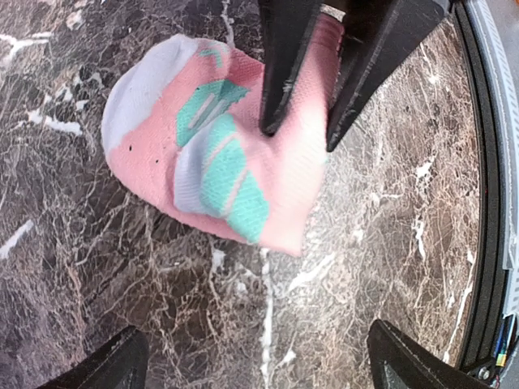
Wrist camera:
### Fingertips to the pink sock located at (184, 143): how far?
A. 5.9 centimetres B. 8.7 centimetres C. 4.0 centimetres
B

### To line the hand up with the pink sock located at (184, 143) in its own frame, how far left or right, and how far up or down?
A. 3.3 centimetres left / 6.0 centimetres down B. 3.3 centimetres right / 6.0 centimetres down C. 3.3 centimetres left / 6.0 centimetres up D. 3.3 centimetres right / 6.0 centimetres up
C

